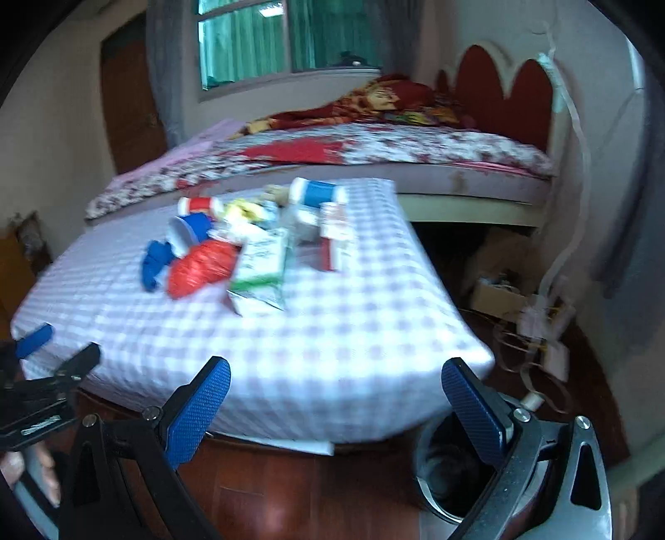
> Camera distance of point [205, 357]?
Roughly 23.0 centimeters from the viewpoint.
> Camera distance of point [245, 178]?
Roughly 66.3 centimeters from the viewpoint.
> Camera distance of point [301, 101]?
Roughly 160.5 centimeters from the viewpoint.
